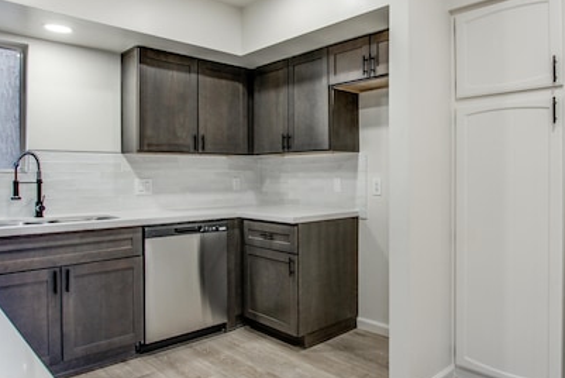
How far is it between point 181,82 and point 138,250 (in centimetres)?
130

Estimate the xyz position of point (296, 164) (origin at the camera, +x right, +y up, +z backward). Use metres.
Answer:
(0.14, 0.22, -3.91)

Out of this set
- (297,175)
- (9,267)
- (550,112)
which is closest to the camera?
(550,112)

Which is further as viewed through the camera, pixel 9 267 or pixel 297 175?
pixel 297 175

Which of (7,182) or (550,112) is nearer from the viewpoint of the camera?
(550,112)

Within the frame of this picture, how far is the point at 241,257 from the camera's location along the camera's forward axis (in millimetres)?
3528

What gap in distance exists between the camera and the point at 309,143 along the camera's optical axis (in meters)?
3.31

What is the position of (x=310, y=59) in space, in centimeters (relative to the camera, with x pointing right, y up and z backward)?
(22, 96, -326)

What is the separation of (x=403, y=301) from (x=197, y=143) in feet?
6.85

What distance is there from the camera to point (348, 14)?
260 centimetres

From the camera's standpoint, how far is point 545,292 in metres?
2.06

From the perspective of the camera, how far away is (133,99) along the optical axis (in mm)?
3390

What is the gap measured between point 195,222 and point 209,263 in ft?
1.05

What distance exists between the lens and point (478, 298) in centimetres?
234

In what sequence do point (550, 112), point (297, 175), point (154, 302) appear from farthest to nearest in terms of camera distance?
point (297, 175), point (154, 302), point (550, 112)

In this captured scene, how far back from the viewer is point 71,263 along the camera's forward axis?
284cm

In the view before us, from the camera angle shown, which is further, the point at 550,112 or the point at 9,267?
the point at 9,267

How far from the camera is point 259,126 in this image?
381 cm

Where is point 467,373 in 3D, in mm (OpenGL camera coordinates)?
(1052, -1047, -2449)

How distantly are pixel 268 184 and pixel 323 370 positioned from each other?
1.92 m

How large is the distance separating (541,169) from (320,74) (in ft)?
5.53

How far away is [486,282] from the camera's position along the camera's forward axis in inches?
90.4

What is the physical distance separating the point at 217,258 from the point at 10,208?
4.46ft
